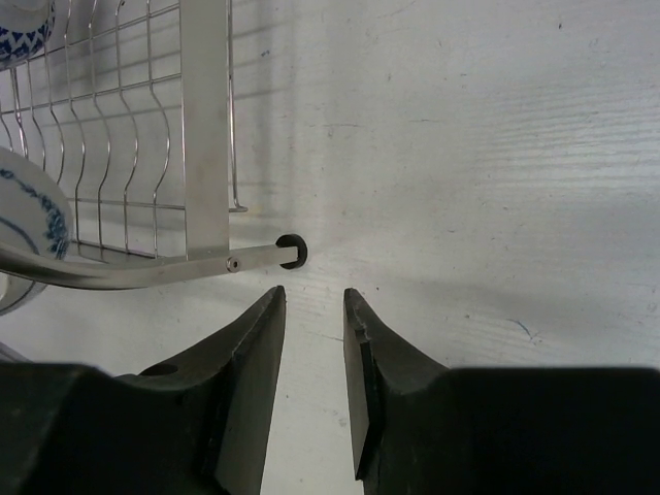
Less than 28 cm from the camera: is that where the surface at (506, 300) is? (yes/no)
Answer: yes
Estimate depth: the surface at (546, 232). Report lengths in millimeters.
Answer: 185
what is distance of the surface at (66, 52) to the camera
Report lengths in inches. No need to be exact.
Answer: 16
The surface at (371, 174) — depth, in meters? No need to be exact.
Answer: 0.23
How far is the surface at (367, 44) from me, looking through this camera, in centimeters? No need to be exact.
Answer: 23
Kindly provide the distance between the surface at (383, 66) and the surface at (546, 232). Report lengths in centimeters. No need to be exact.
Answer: 12
